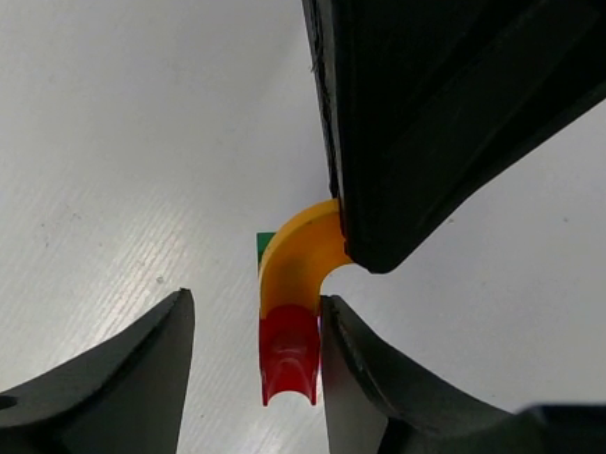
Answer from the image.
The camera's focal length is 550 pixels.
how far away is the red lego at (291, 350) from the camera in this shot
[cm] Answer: 14.7 cm
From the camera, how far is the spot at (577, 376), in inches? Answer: 13.0 in
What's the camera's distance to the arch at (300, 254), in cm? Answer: 13.9 cm
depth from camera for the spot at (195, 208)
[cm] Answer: 30.2 cm
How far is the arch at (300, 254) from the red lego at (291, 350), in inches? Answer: 1.1 in
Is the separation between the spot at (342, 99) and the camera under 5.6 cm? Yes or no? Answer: no
